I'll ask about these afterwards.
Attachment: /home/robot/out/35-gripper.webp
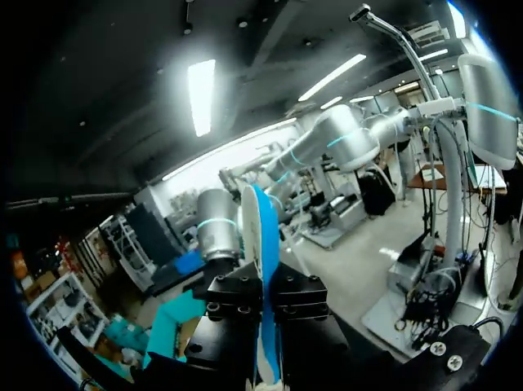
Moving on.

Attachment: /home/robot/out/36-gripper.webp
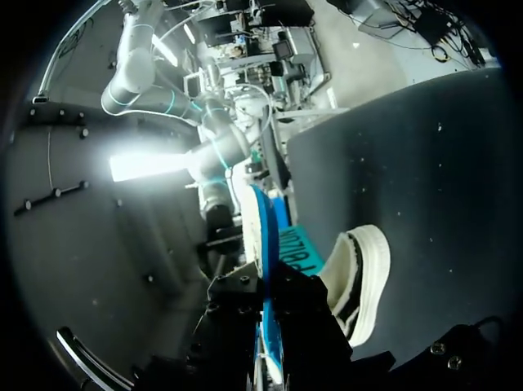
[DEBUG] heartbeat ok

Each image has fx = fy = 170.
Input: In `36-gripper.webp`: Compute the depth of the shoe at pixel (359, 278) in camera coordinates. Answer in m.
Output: 0.170 m
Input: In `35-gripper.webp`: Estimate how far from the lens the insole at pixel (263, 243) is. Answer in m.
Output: 0.096 m
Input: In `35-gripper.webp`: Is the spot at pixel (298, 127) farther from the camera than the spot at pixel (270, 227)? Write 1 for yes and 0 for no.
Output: 1
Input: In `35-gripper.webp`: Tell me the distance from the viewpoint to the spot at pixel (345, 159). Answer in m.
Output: 0.410 m
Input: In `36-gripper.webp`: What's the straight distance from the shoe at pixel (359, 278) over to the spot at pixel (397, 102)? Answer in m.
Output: 0.195 m
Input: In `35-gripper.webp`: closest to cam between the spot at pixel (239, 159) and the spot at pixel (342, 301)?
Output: the spot at pixel (342, 301)
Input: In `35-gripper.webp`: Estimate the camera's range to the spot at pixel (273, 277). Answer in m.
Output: 0.090 m
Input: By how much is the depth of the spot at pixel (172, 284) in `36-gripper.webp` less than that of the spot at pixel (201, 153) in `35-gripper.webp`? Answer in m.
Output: 1.597 m
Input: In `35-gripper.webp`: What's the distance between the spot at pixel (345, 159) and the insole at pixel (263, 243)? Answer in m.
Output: 0.397 m
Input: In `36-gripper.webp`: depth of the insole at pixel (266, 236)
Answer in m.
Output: 0.096 m
